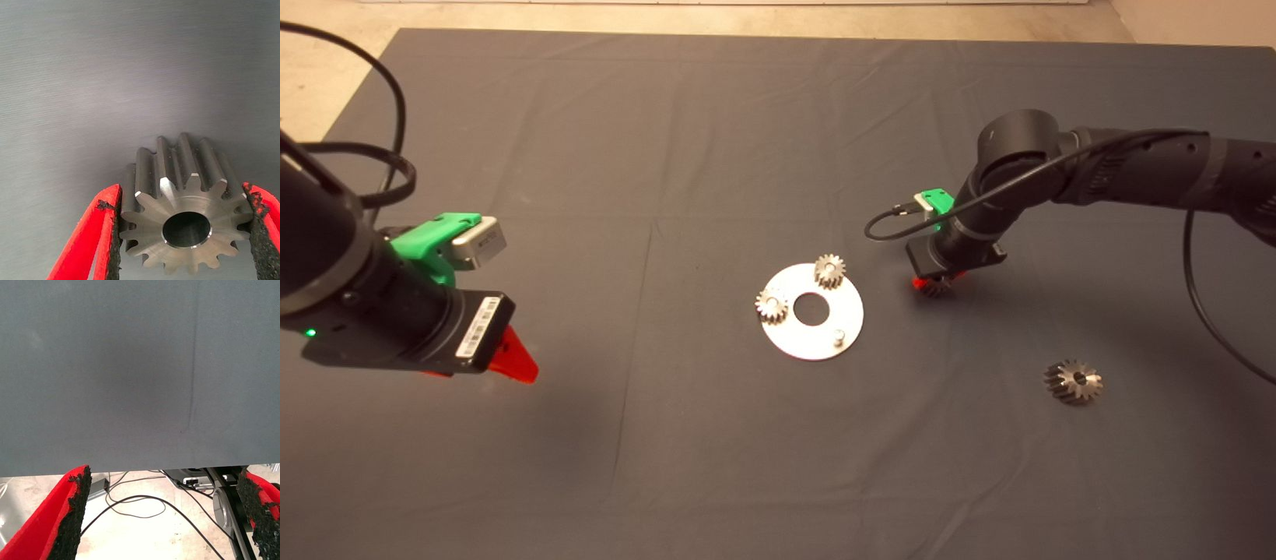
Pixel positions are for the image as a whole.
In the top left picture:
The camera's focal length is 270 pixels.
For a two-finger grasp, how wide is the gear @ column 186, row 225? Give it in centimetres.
3.9cm
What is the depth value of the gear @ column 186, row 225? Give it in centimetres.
8.9cm
